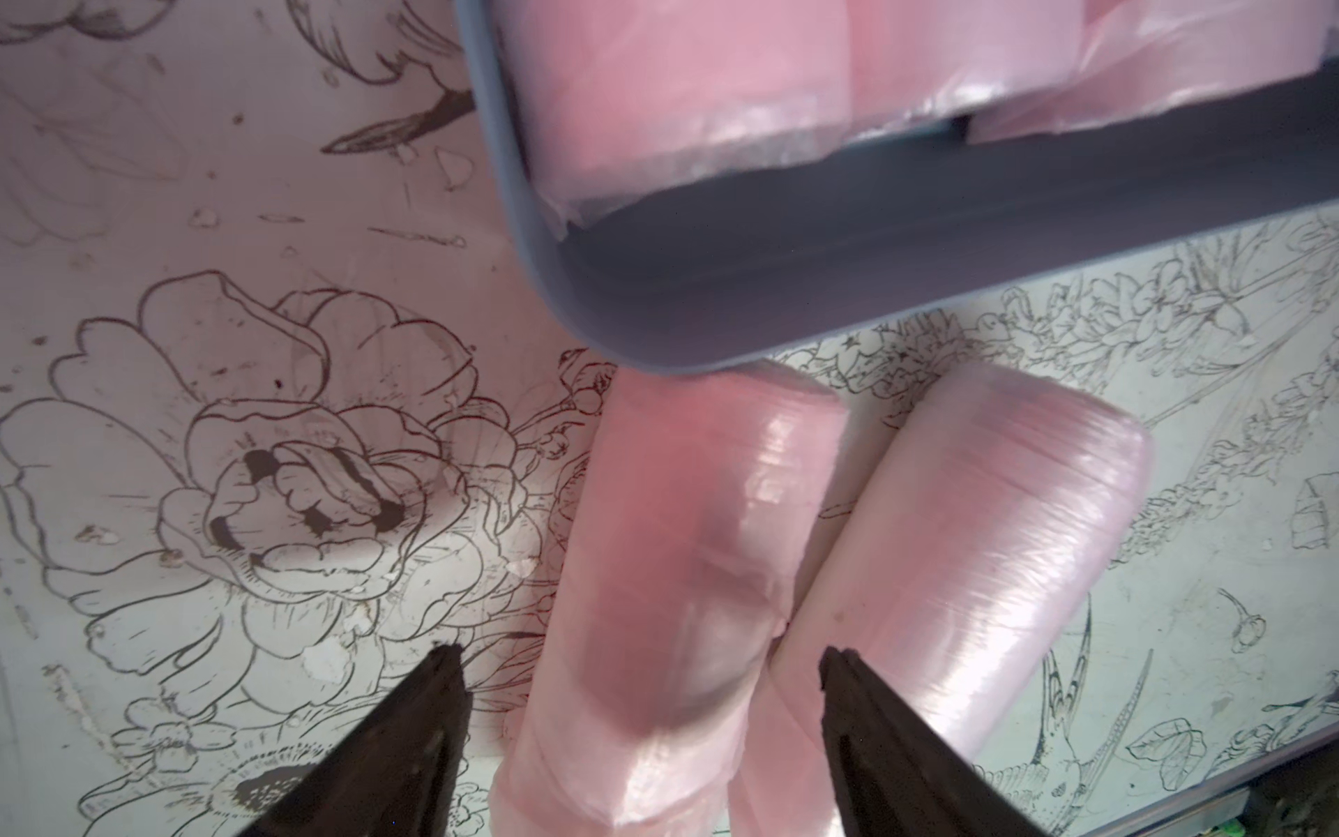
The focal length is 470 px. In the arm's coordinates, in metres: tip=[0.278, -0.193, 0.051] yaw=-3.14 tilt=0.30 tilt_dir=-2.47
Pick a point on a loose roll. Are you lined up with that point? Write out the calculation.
Loose roll: pixel (674, 549)
Going straight down, the gripper lands at: (648, 676)
Error right in the image ≈ 0.003 m
Error up in the image ≈ 0.030 m
Image right, in the arm's axes = (cos(yaw), sin(yaw)) = (cos(-3.14), sin(-3.14)) = (-1.000, -0.002)
Image up, in the arm's axes = (-sin(yaw), cos(yaw)) = (0.002, -1.000)
Move = error right * image right + error up * image up = 0.003 * (-1.000, -0.002) + 0.030 * (0.002, -1.000) = (-0.003, -0.030) m
New position = tip + move = (0.278, -0.193) + (-0.003, -0.030) = (0.275, -0.223) m
Distance to move = sqrt((-0.003)^2 + (-0.030)^2) = 0.030 m
Lined up (within 0.02 m)? 0.030 >= 0.02, so no
